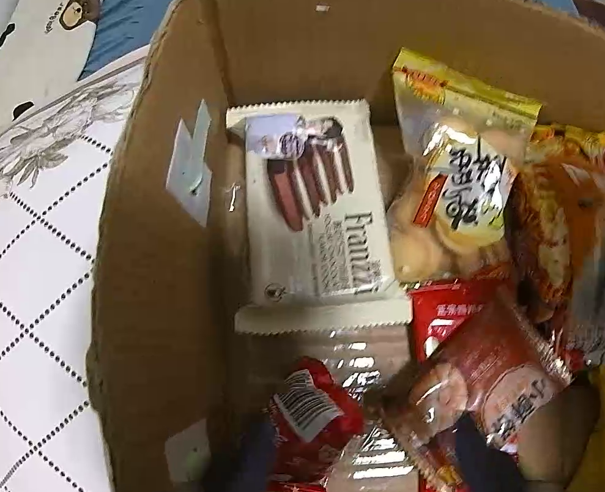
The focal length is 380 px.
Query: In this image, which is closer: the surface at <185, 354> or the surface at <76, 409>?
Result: I'd say the surface at <185, 354>.
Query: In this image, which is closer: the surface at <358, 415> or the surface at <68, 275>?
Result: I'd say the surface at <358, 415>.
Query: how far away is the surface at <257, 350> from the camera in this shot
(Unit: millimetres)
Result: Around 176 millimeters.
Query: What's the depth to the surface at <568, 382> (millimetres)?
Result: Close to 146 millimeters.
